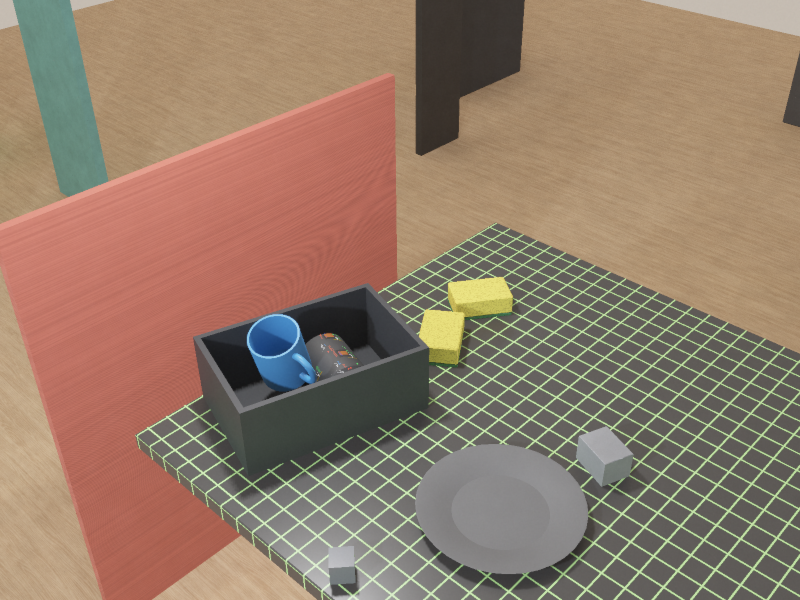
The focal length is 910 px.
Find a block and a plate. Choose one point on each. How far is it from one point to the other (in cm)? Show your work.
Block: pixel (341, 565), depth ≈ 114.2 cm
Plate: pixel (501, 509), depth ≈ 125.3 cm
Gap across the image ≈ 21.7 cm
Depth gap = 125.3 − 114.2 = 11.1 cm
Distance = √(gap across the image² + depth gap²) = √(21.7² + 11.1²) = 24.4 cm
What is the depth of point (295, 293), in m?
1.99
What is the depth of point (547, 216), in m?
3.44
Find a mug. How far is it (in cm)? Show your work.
Pixel: (278, 341)
Opposite edges: (255, 362), (304, 344)
Size in pixels = √((304 − 255)² + (362 − 344)²) = 52 px
True size ≈ 7.7 cm
Depth = focal length × true size / size in pixels = 910 × 7.7 / 52 = 134.8 cm
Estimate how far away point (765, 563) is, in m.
1.18
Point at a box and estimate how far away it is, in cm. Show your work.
Pixel: (604, 456)
Opposite edges: (585, 434), (623, 477)
Size in pixels = √((623 − 585)² + (477 − 434)²) = 57 px
True size ≈ 8.0 cm
Depth = focal length × true size / size in pixels = 910 × 8.0 / 57 = 127.7 cm
